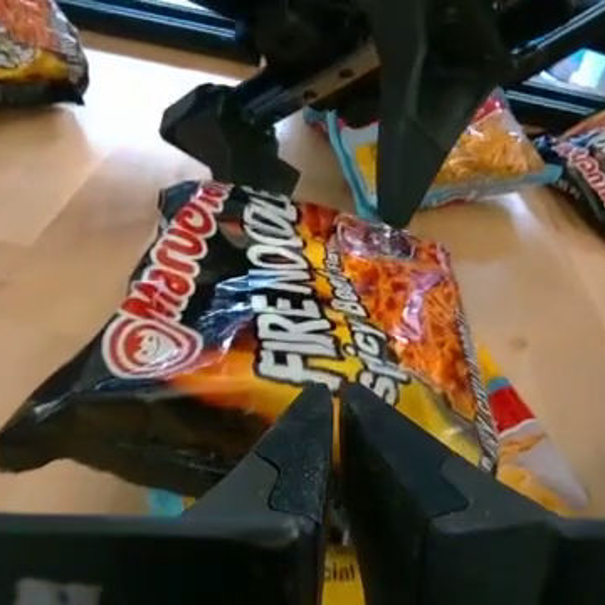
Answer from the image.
<question>Which side of the fingers is the dark noodle packet @ (293,338) on, and how far over? [millimeters] Format: JSON Positive means left.</question>
<answer>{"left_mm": 7}</answer>
<question>The dark noodle packet @ (293,338) relative to the end effector axis, up/down, as seen from the wrist camera? [millimeters] Format: JSON Count up as positive.</question>
<answer>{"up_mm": 2}</answer>
<question>What is the projected distance from the fingertips to the dark noodle packet @ (293,338) along the approach direction? [millimeters] Format: JSON</question>
<answer>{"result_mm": 27}</answer>
